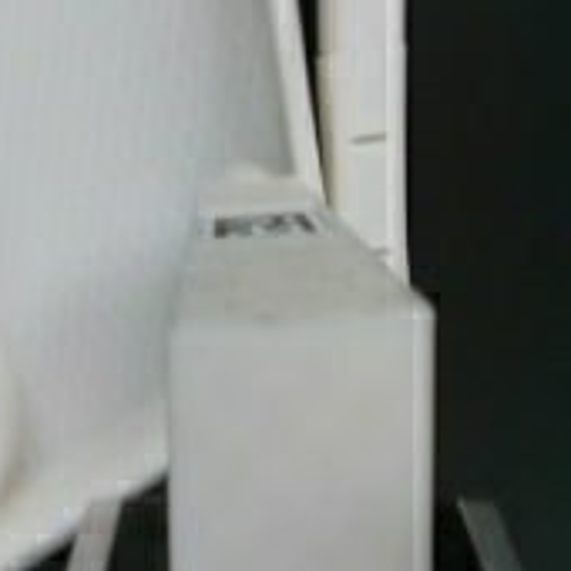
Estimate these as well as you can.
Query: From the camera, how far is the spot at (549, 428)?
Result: About 8.2 in
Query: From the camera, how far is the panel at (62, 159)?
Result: About 7.0 in
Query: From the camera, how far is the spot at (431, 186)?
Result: About 7.6 in
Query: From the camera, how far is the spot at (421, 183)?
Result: About 7.5 in
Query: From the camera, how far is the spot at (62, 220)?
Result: About 7.1 in
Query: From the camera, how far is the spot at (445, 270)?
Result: About 7.7 in
